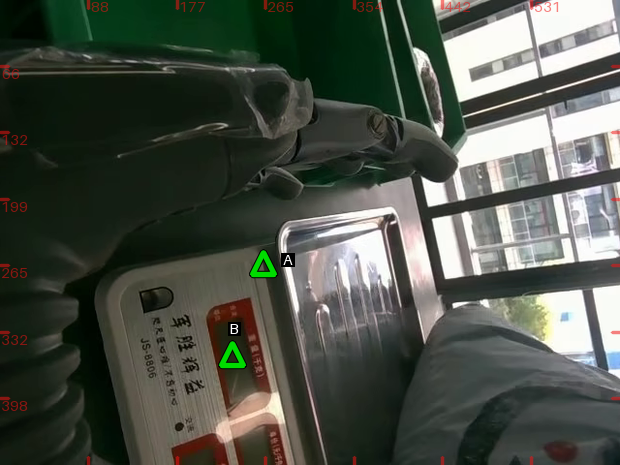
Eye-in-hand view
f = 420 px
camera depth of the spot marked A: 249 millimetres
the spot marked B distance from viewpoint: 240 millimetres
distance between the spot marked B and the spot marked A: 53 millimetres
